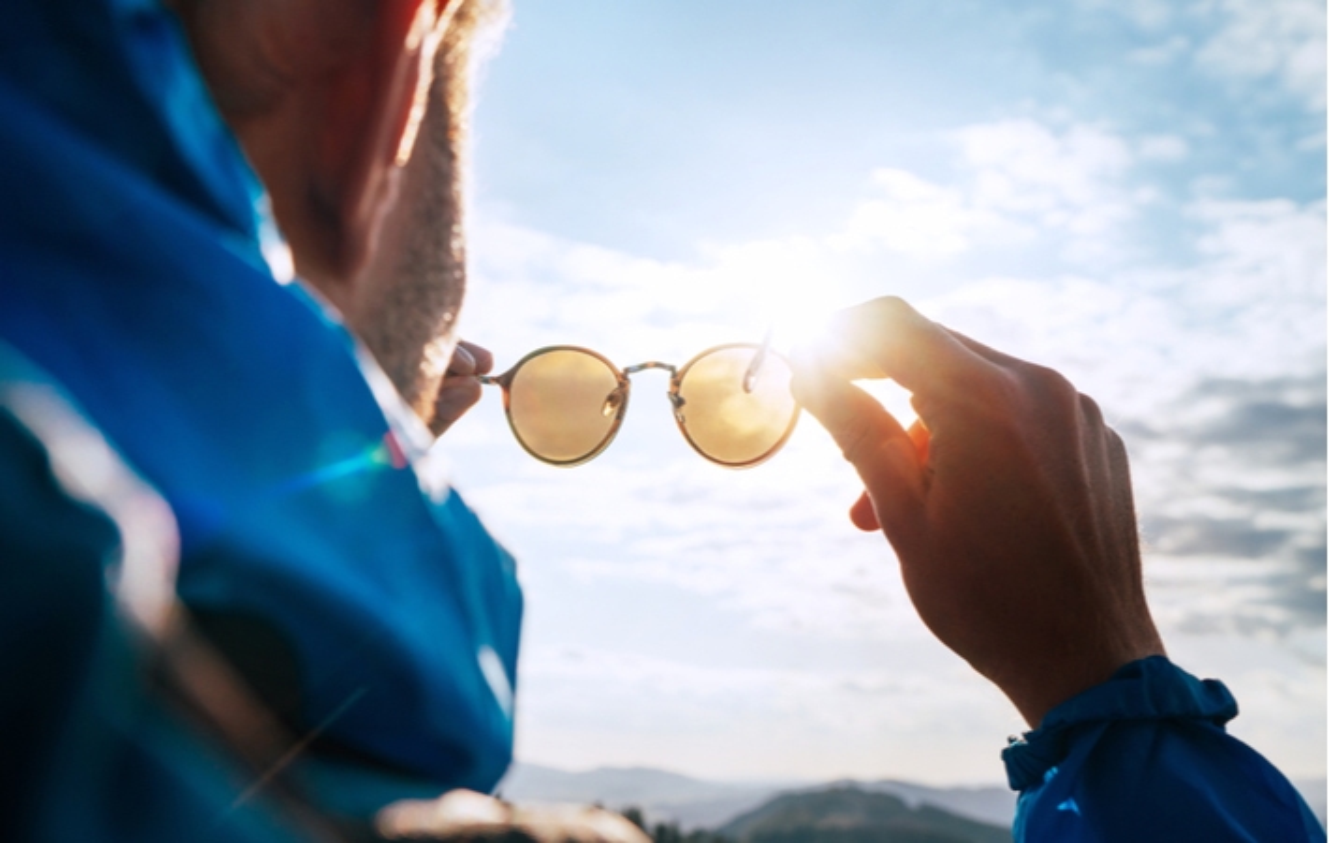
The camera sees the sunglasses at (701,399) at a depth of 55 centimetres.
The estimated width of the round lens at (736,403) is 5 centimetres.
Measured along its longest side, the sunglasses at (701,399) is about 13 centimetres.
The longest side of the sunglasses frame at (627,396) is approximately 14 centimetres.
